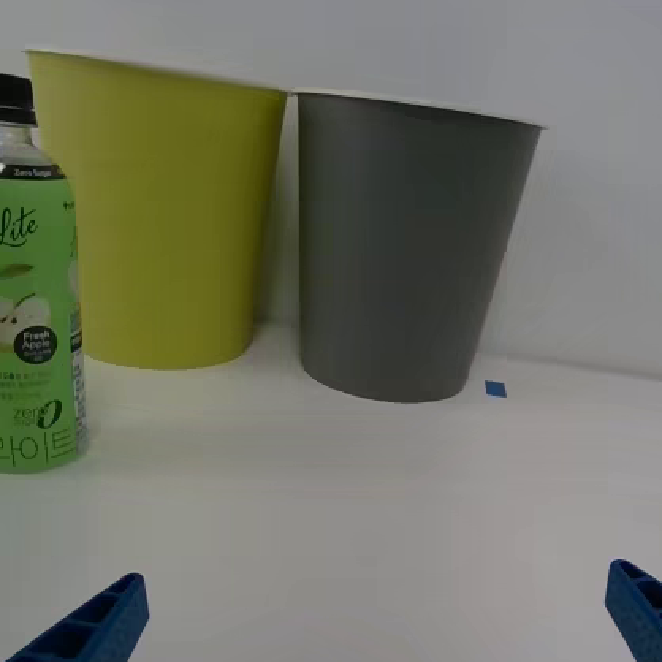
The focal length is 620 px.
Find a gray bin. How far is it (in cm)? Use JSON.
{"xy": [404, 239], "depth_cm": 46.4}
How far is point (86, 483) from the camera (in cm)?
35.5
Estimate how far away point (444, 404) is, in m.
0.541
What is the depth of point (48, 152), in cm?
46.4
